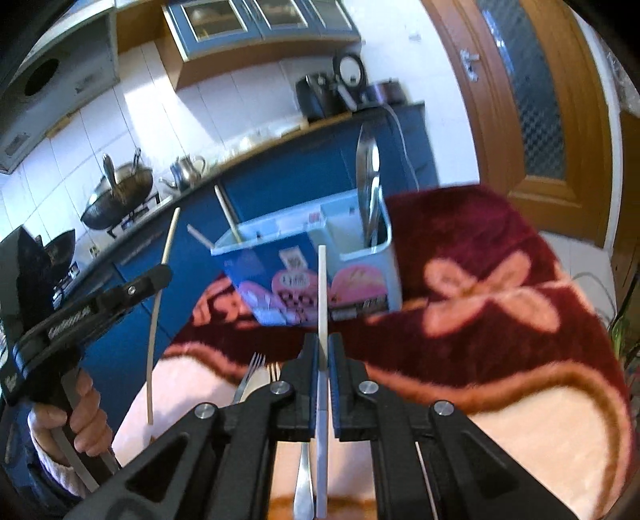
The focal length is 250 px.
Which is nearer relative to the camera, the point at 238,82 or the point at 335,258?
the point at 335,258

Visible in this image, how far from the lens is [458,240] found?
0.953ft

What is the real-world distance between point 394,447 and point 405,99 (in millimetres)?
1587

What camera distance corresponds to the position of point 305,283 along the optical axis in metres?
0.235

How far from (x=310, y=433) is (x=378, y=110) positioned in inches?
46.87

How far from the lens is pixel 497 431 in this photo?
109 millimetres

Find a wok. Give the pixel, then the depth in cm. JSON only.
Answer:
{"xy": [116, 196], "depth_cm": 51.7}

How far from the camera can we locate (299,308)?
0.862ft

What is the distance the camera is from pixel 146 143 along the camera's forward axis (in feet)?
2.574

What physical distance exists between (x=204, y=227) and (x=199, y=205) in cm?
6.5

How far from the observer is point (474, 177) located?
1.166 m

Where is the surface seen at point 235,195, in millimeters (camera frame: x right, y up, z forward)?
(-252, 242, 661)

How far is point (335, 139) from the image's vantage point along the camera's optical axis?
0.824 metres

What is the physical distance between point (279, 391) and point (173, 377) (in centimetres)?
30.5

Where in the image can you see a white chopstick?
(322, 288)

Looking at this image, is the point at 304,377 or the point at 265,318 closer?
the point at 304,377

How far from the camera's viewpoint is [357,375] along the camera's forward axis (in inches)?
3.21

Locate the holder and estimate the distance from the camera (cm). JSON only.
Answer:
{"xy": [260, 272], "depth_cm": 24.1}

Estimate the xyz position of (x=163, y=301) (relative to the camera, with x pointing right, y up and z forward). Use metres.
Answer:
(-0.451, -0.069, 0.596)

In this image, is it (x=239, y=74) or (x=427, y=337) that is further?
(x=239, y=74)
